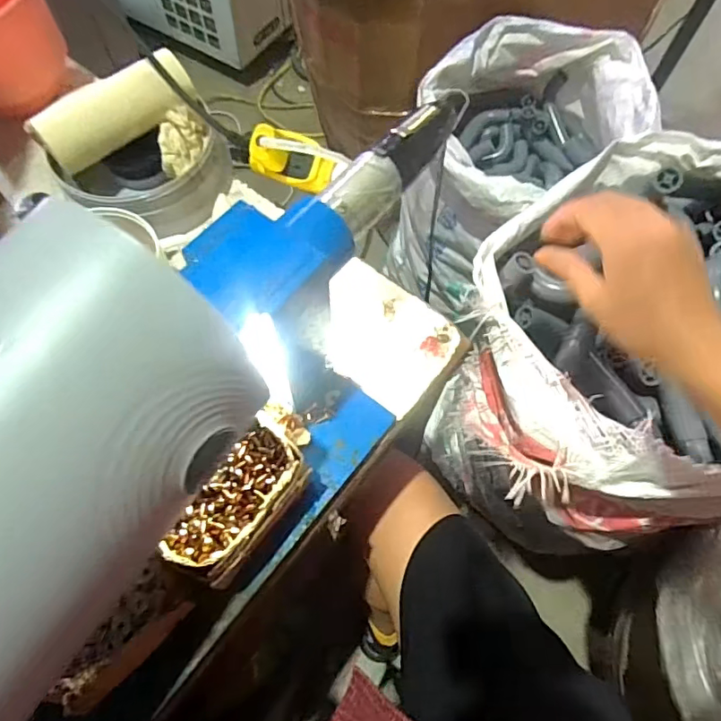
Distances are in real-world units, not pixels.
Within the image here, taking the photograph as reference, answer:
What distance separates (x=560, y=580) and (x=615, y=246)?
2.917 ft

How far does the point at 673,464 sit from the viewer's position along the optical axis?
1.404 feet

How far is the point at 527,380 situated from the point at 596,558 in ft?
2.29

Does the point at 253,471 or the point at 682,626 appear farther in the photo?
the point at 682,626

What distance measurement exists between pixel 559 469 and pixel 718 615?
232 millimetres

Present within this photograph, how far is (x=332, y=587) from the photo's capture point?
1026 mm

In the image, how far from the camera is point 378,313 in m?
0.50

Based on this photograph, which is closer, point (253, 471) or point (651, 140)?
point (253, 471)

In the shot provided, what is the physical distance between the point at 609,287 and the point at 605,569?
841 mm

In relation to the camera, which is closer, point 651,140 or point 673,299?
point 673,299

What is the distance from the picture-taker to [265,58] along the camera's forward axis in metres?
1.66

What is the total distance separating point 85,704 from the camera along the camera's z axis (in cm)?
32.4

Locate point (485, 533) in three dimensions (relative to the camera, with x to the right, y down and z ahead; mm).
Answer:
(256, 353, 1080)

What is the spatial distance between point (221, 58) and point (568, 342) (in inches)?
60.00

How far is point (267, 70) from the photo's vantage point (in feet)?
5.52

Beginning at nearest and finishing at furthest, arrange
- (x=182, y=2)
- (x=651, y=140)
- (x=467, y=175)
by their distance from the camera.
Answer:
(x=651, y=140) → (x=467, y=175) → (x=182, y=2)

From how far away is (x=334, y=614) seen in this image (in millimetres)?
1036

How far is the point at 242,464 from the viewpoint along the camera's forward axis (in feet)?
1.25

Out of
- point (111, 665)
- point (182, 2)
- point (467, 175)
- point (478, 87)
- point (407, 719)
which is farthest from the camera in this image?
point (182, 2)

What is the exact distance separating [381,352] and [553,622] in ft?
2.70

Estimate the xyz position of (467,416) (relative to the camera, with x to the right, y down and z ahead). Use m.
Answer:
(0.112, 0.059, 0.552)

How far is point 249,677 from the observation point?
3.046 ft

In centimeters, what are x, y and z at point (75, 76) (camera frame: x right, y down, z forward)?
(-33.6, -33.5, 62.8)
